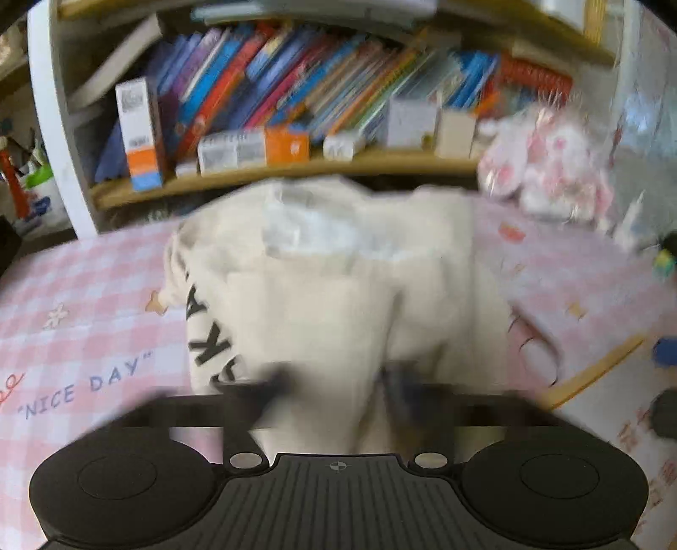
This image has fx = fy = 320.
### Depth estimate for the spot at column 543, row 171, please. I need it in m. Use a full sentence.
The camera sees the spot at column 543, row 171 at a depth of 0.350 m.

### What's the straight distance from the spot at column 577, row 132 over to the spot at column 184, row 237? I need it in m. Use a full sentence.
Measured in 3D, the distance from the spot at column 577, row 132 to the spot at column 184, row 237 is 0.510 m.

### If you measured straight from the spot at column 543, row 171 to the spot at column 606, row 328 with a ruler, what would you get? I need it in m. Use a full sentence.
The distance separating the spot at column 543, row 171 and the spot at column 606, row 328 is roughly 0.231 m.

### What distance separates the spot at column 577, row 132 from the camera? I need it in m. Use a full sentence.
Looking through the camera, the spot at column 577, row 132 is about 0.314 m away.

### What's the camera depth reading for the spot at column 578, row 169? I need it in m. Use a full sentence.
The depth of the spot at column 578, row 169 is 0.335 m.

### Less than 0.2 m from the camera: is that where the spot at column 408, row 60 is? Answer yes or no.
No.

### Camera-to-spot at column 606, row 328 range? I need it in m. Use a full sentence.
From the lens, the spot at column 606, row 328 is about 0.244 m away.

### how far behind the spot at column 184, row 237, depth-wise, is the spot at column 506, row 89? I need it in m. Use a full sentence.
In this image, the spot at column 506, row 89 is behind the spot at column 184, row 237 by roughly 0.156 m.

